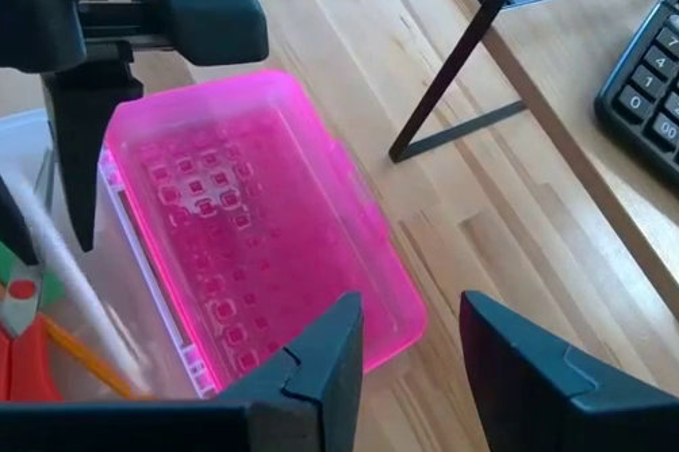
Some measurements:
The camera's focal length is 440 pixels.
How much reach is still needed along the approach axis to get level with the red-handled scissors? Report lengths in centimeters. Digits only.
8.4
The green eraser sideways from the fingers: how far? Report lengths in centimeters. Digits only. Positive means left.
19.0
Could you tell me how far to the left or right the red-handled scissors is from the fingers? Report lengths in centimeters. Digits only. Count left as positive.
19.4
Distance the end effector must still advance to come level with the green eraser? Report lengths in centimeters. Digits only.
11.9
